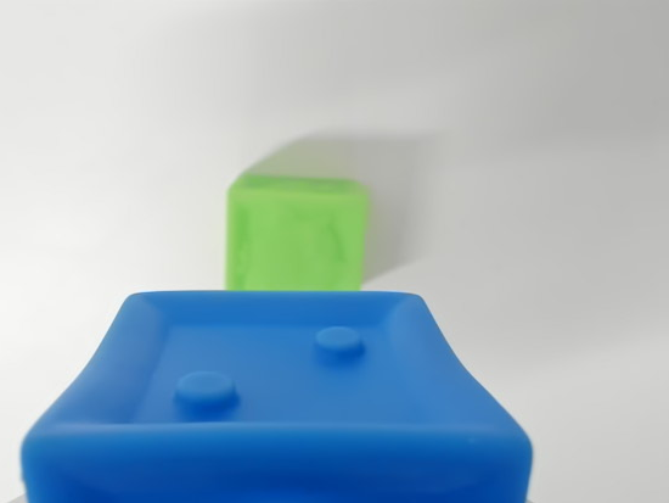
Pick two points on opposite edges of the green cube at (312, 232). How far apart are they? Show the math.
Actual span ≈ 5.2 cm
Endpoints: (227, 231), (363, 234)
Span in pixels = √((363 - 227)² + (234 - 231)²) = 136 px
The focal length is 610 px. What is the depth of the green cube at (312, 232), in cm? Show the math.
Distance = focal length × actual span / span in pixels = 610 × 5.2 / 136 = 23.3 cm
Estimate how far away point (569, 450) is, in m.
0.320
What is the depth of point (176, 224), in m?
0.287
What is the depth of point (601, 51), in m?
0.265
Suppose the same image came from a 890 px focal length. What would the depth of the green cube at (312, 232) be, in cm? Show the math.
Distance = focal length × actual span / span in pixels = 890 × 5.2 / 136 = 34.0 cm
